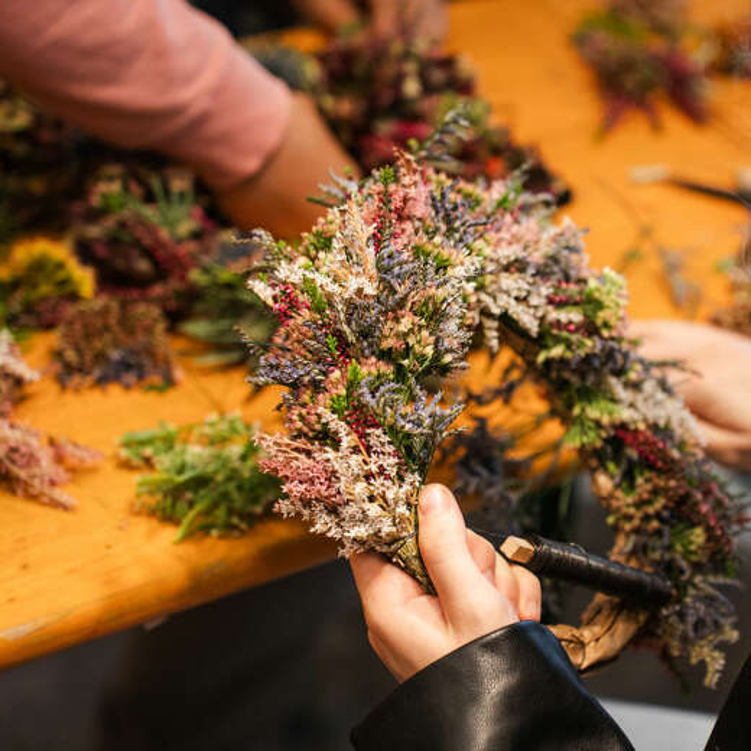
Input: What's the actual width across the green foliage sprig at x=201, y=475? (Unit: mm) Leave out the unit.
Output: 82
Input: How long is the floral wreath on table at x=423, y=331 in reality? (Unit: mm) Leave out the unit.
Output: 330
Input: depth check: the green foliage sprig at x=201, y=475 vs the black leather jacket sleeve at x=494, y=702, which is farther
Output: green foliage sprig
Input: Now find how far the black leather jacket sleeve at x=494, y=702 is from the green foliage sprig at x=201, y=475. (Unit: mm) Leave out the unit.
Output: 261
